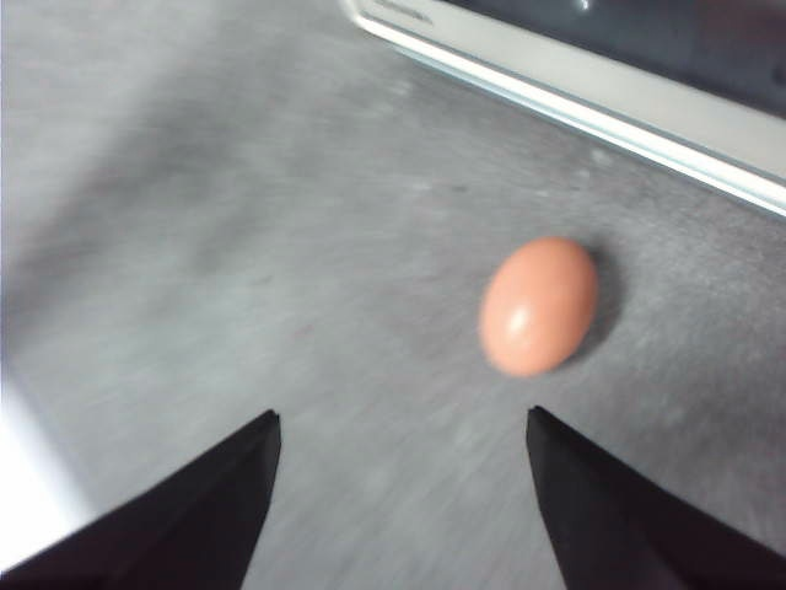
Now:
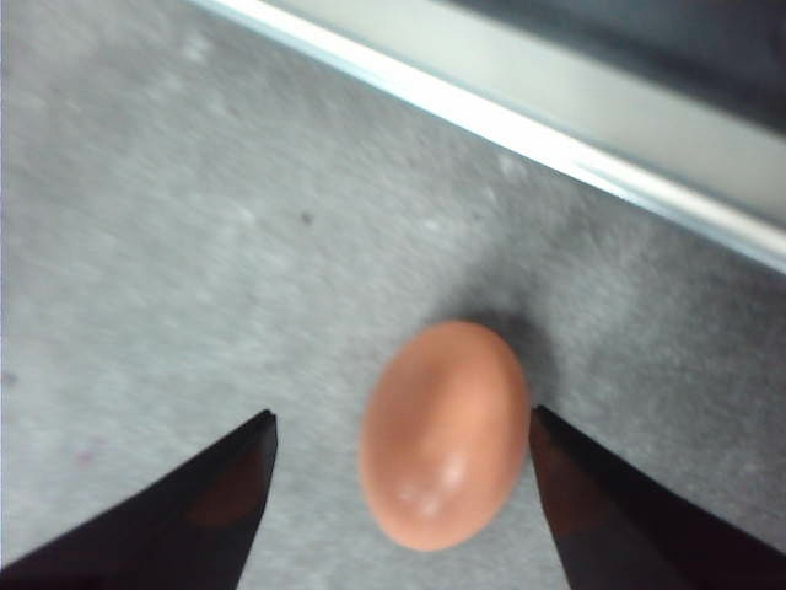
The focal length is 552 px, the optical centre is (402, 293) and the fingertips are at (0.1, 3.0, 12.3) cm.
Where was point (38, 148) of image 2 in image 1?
[299, 145]
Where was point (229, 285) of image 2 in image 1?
[406, 229]
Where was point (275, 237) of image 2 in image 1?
[440, 200]
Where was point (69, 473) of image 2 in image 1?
[293, 338]
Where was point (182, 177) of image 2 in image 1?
[385, 164]
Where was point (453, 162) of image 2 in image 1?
[563, 155]
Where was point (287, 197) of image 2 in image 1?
[451, 176]
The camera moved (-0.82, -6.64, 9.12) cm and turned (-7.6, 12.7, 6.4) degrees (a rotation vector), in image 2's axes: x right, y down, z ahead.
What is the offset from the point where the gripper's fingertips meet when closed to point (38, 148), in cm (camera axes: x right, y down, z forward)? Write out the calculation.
Match in image 1: (299, 145)
Lens distortion: small
Without the rotation = (299, 145) rotated by (7.6, -12.7, -6.4) degrees = (133, 70)
Parallax in x = 133 - 38 = 95 px
Pixels from centre = 133 - 402 = -269 px
Depth = (focal length * move right - pixels from centre * move ahead) / parallax = (552 * (-0.82) - (-269) * 9.12) / 95 = (-452.64 - (-2453.28)) / 95 = 2000.64 / 95 = 21.1 cm
Right of the camera = (x - centre x) * depth / focal length = (38 - 402) * 21.1 / 552 = -13.9 cm
Down from the camera = (y - centre y) * depth / focal length = (148 - 293) * 21.1 / 552 = -5.5 cm
Offset = (right, down, depth) - fingertips = (-13.9, -5.5, 21.1) - (0.1, 3.0, 12.3) = (-14.0, -8.5, 8.8) cm
Between the fingers? no
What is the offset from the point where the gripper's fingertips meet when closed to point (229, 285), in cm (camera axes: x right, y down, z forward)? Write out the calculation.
Match in image 1: (406, 229)
Lens distortion: small
Without the rotation = (406, 229) rotated by (7.6, -12.7, -6.4) degrees = (269, 157)
Parallax in y = 157 - 285 = -128 px
Pixels from centre = 157 - 293 = -136 px
Depth = (focal length * move down - pixels from centre * move ahead) / parallax = (552 * (-6.64) - (-136) * 9.12) / (-128) = (-3665.28 - (-1240.32)) / (-128) = -2424.96 / (-128) = 18.9 cm
Right of the camera = (x - centre x) * depth / focal length = (229 - 402) * 18.9 / 552 = -5.9 cm
Down from the camera = (y - centre y) * depth / focal length = (285 - 293) * 18.9 / 552 = -0.3 cm
Offset = (right, down, depth) - fingertips = (-5.9, -0.3, 18.9) - (0.1, 3.0, 12.3) = (-6.0, -3.3, 6.6) cm
Between the fingers? no
